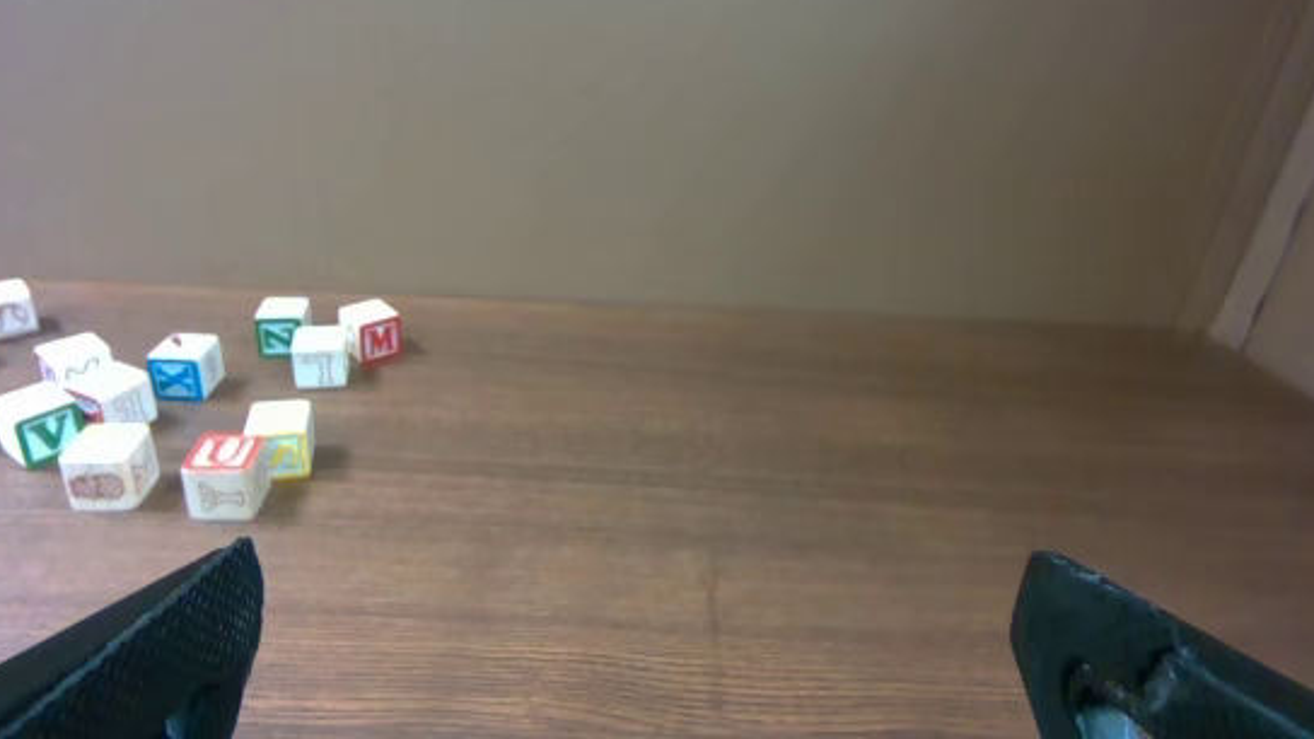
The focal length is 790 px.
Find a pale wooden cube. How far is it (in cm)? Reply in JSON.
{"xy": [109, 472], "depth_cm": 36.9}
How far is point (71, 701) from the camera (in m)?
0.064
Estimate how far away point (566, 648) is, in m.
0.325
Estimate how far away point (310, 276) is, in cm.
62.6
